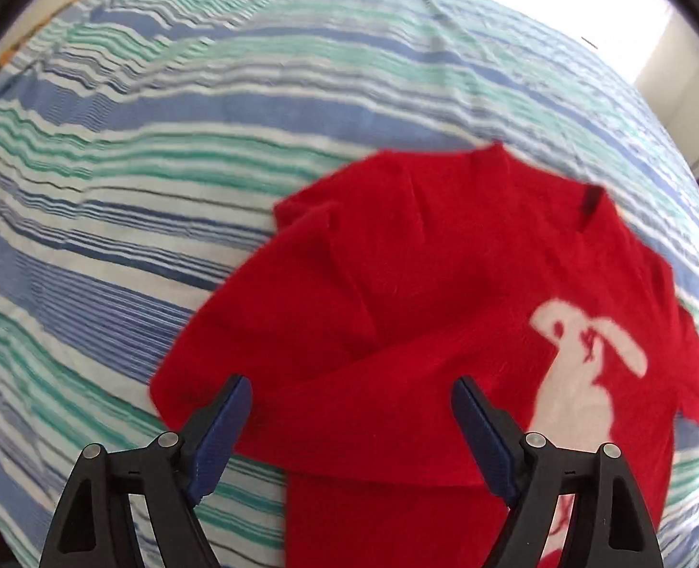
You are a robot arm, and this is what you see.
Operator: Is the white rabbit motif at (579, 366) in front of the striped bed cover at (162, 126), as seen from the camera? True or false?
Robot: True
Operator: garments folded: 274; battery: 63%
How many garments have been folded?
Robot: 274 garments
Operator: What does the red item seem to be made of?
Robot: Soft fabric.
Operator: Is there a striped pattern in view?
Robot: Yes, there is.
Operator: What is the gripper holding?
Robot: Nothing that can be seen.
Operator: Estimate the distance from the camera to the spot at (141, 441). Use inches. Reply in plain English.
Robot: The camera is 4.1 inches from the spot at (141, 441).
